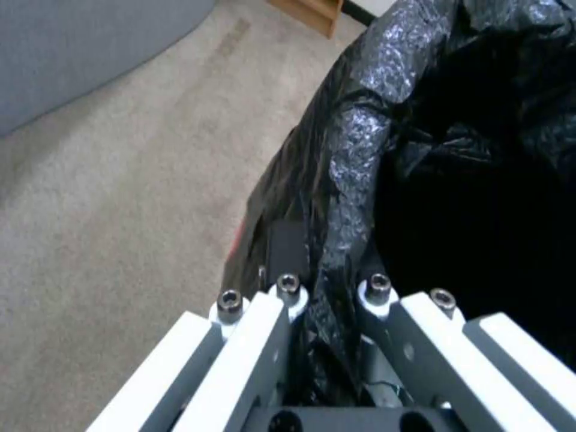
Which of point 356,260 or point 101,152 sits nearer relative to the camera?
point 356,260

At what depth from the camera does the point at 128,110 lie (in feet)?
1.94

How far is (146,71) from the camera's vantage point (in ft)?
2.20

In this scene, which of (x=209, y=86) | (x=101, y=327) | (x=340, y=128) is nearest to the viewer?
(x=340, y=128)

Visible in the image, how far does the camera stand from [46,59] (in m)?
0.47

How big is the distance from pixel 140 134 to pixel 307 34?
761 mm

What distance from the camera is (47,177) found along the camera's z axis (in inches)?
17.96

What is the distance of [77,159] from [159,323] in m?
0.27

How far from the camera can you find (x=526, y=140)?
0.17 metres

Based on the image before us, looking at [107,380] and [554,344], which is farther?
[107,380]

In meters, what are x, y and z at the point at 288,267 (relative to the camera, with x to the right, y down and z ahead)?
(0.000, 0.014, 0.102)

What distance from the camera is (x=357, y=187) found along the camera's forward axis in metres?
0.10

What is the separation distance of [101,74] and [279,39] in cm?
59.1

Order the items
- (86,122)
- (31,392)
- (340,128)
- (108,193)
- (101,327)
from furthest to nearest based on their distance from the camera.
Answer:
(86,122) → (108,193) → (101,327) → (31,392) → (340,128)

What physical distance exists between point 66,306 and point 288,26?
3.197 ft

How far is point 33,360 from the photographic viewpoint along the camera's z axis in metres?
0.34

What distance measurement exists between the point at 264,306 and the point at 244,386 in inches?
0.88

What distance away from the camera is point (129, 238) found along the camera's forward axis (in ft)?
1.49

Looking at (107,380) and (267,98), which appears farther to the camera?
(267,98)

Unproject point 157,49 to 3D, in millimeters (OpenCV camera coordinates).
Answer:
(-316, -301, 708)

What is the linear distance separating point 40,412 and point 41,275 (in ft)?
0.44

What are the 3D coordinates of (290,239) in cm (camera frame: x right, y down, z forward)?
(0.1, 0.7, 10.9)

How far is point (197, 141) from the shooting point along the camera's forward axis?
0.62m
